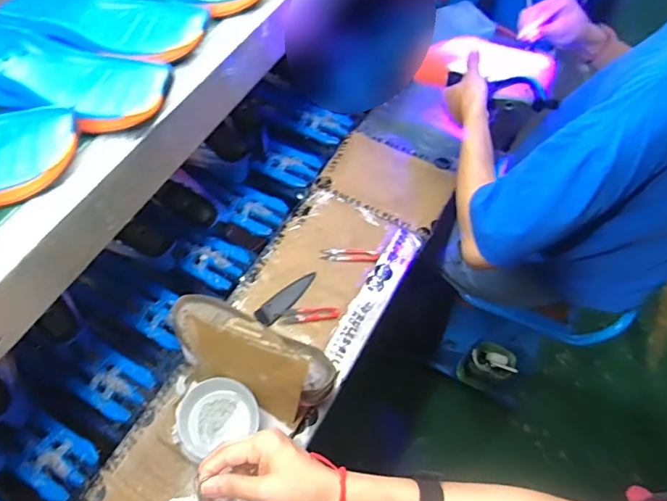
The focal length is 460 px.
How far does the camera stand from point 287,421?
2.182ft

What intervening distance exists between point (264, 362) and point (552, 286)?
25.76 inches

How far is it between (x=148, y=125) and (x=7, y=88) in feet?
0.454

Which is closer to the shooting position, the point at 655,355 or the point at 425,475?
the point at 425,475

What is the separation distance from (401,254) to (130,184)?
52.3cm

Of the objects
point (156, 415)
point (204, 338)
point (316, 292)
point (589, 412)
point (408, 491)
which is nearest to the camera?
point (408, 491)

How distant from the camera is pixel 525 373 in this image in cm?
140.6

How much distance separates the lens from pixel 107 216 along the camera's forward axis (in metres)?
0.454

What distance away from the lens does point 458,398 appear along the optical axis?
1.460 meters

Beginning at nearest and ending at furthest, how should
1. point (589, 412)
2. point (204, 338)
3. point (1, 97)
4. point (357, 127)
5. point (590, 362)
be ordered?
point (1, 97) < point (204, 338) < point (357, 127) < point (589, 412) < point (590, 362)

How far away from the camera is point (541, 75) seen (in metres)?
0.854

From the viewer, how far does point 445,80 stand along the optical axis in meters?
0.896

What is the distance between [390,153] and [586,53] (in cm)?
37.7

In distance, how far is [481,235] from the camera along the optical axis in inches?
26.97

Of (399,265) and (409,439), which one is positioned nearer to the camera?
(399,265)

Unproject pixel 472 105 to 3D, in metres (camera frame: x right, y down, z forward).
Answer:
(0.216, -0.225, 0.794)

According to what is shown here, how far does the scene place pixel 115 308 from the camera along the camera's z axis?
2.746 feet

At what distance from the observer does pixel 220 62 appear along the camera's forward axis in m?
0.535

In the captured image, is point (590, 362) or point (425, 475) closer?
point (425, 475)

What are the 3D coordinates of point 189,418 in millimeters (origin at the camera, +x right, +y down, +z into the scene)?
(-207, 242, 627)

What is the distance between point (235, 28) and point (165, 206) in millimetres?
401

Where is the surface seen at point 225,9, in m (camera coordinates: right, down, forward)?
(-0.126, -0.273, 0.554)

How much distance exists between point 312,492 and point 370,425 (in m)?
1.156
